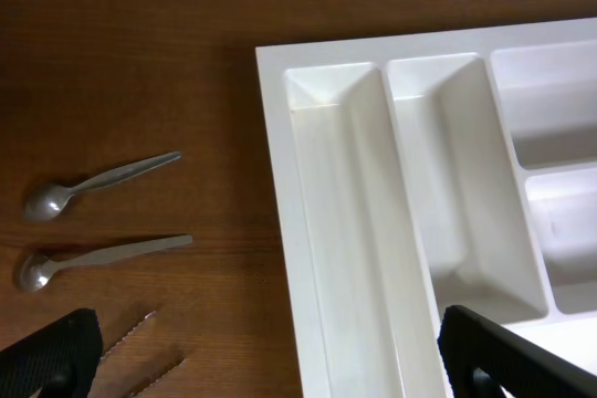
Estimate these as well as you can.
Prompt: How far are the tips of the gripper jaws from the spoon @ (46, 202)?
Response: Approx. 9.9 inches

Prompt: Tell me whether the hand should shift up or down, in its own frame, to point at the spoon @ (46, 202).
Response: Down

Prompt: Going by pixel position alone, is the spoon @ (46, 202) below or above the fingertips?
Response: Above

